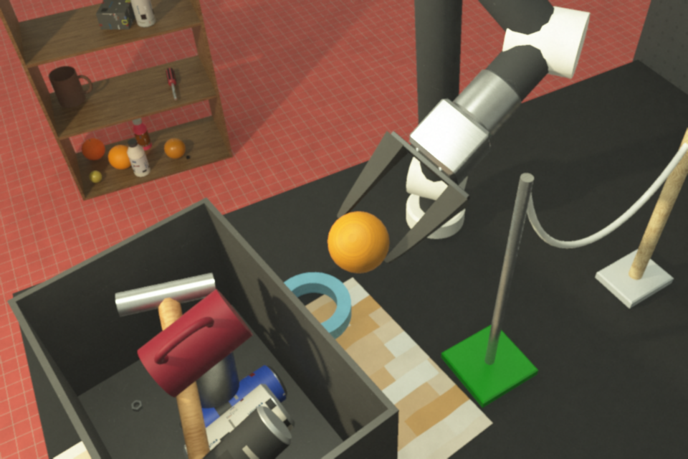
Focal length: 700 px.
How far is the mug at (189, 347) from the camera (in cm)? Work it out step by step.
Physical size ≈ 11.1 cm
Edges: (152, 377), (235, 311)
Size in the image = √((235 − 152)² + (377 − 311)²) = 106 px
Distance from the camera = focal length × physical size ÷ size in the image = 700 × 11.1 ÷ 106 = 73.3 cm
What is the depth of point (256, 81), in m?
2.700
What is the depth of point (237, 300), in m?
1.000
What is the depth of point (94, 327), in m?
0.895
